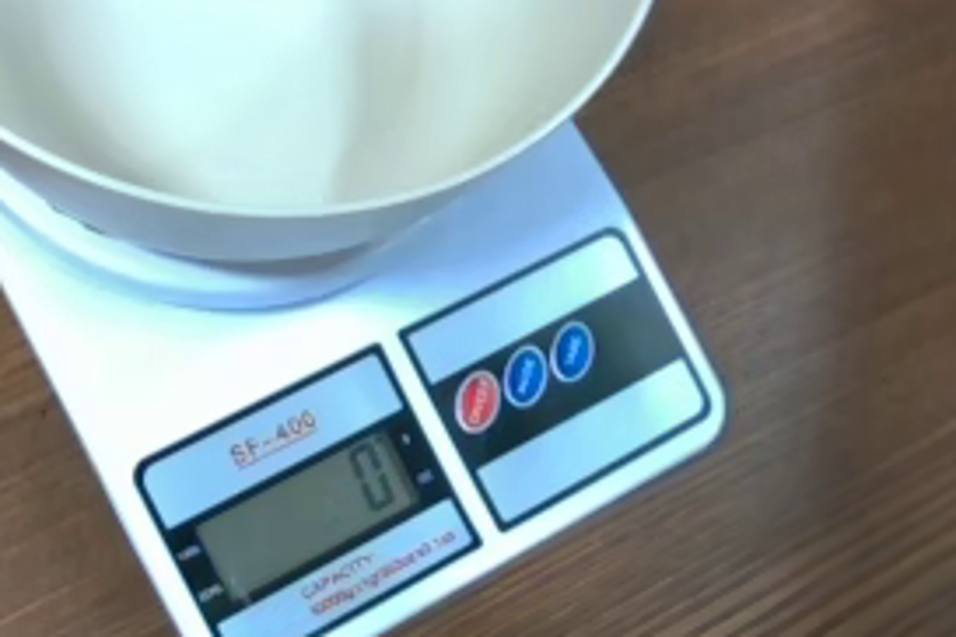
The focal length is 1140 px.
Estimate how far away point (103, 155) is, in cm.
26.1
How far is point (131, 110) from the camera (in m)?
0.267
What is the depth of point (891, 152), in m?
0.341
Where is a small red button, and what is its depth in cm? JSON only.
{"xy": [481, 390], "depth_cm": 28.1}
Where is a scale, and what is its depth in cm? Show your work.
Location: (365, 411)
Edges: (68, 409), (579, 138)
Apparent span = √((579 − 68)² + (409 − 138)²) = 578 px
Physical span ≈ 14.8 cm
Distance from the camera = focal length × physical span / apparent span = 1140 × 14.8 / 578 = 29.2 cm
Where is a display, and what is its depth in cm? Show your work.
Location: (348, 491)
Edges: (213, 566), (401, 464)
Apparent span = √((401 − 213)² + (566 − 464)²) = 214 px
Physical span ≈ 5.1 cm
Distance from the camera = focal length × physical span / apparent span = 1140 × 5.1 / 214 = 27.2 cm
